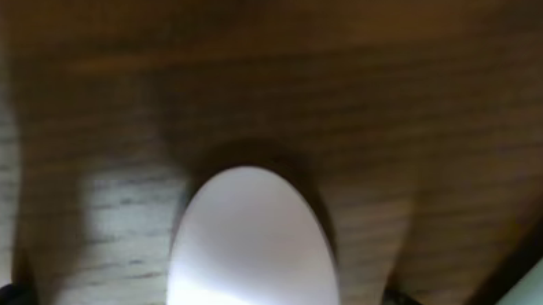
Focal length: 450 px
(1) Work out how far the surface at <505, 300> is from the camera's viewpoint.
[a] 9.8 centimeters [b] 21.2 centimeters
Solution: [a] 9.8 centimeters
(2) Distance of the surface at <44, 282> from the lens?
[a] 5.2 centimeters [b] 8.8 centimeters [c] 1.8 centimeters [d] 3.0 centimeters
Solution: [b] 8.8 centimeters
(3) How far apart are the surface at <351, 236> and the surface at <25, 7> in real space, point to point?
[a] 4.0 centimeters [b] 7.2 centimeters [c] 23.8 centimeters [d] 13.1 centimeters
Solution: [b] 7.2 centimeters
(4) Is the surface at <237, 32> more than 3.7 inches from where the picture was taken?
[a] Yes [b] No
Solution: [b] No
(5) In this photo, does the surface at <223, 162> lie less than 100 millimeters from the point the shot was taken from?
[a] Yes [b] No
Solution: [a] Yes
